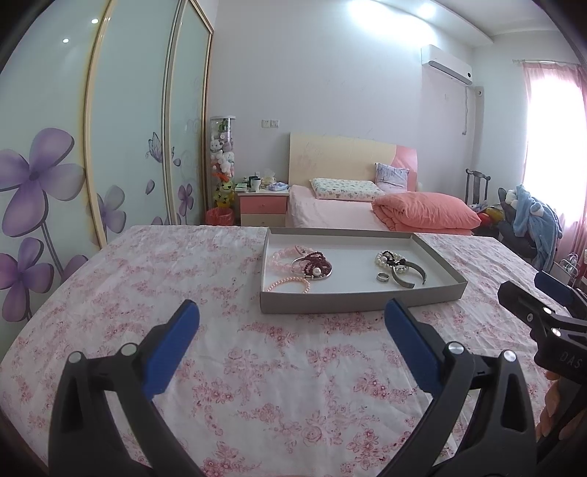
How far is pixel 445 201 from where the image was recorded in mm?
1277

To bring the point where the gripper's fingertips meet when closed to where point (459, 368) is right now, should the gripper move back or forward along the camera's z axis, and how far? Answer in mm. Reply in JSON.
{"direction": "back", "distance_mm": 81}

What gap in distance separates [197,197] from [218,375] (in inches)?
83.08

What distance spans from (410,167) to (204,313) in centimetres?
262.9

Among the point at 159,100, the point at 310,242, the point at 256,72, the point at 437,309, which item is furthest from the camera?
the point at 256,72

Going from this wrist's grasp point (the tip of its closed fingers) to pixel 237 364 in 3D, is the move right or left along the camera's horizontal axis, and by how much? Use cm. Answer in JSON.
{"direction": "left", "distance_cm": 5.6}

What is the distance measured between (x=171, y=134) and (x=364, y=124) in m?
1.890

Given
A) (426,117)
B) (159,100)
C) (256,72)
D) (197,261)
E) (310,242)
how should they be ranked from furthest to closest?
(426,117), (256,72), (159,100), (310,242), (197,261)

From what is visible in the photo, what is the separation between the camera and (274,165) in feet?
7.361

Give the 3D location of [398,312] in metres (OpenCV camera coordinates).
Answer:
(0.050, 0.034, 0.094)

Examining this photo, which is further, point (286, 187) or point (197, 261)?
point (286, 187)

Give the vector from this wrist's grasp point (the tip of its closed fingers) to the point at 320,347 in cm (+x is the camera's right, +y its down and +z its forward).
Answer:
(3.1, 8.4, 9.7)

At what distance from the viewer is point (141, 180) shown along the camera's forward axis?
1.051 m

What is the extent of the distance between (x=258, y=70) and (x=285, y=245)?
2.236 metres

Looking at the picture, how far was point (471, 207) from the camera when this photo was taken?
6.325 ft

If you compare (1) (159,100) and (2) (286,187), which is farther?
(2) (286,187)

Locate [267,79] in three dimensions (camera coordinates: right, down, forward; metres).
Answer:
(-0.253, -1.622, 1.863)

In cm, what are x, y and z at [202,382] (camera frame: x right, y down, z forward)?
(-8.6, 13.8, 17.2)

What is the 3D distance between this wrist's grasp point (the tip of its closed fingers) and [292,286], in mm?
199

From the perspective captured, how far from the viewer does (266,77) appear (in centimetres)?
185.2

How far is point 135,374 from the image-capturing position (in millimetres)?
51

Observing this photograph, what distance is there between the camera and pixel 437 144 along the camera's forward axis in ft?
7.378

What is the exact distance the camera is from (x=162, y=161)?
1.281 m

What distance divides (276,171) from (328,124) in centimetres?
74.6

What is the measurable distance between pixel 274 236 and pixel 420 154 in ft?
8.706

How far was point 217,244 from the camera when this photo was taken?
0.439m
